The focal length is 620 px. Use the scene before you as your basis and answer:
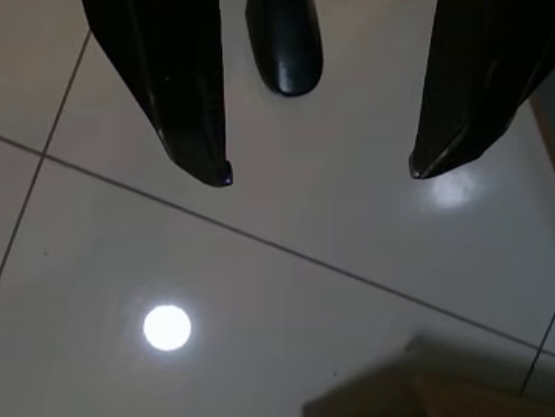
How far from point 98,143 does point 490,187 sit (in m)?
0.43

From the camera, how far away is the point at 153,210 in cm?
64.3

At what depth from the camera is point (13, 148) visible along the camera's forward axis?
615 mm

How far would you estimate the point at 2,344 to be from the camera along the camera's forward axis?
627 millimetres

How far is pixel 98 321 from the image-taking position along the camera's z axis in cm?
64.3

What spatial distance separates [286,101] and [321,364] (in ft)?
0.95

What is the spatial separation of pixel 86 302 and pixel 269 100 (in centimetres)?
28.6

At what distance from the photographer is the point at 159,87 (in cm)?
8.0

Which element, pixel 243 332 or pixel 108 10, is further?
pixel 243 332

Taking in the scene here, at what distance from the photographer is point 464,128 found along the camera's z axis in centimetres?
8.9

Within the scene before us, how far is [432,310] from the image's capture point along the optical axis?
0.70 m

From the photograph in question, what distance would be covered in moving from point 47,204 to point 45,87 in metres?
0.12

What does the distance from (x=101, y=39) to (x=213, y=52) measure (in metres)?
0.02

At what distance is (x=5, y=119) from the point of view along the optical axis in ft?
2.01

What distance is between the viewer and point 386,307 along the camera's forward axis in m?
0.69

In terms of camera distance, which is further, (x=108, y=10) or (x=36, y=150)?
(x=36, y=150)

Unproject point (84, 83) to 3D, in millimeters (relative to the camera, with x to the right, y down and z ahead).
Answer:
(-194, -125, 624)

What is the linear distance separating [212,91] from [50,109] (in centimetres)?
58.0

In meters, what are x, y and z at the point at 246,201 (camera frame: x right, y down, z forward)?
(-0.033, -0.006, 0.657)

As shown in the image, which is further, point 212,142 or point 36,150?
point 36,150

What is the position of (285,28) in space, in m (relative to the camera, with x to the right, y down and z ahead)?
(0.007, -0.172, 0.604)
